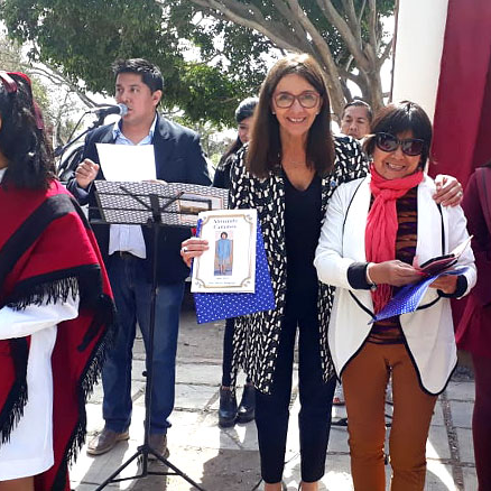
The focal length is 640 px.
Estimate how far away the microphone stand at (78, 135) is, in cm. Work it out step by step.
Opposite edges: (53, 153), (116, 109)
Physical size ~ 41.8 cm
Apparent size = sqrt((116 - 53)**2 + (153 - 109)**2) = 77 px
Distance from the camera = focal length * physical size / apparent size = 640 * 41.8 / 77 = 347.4 cm
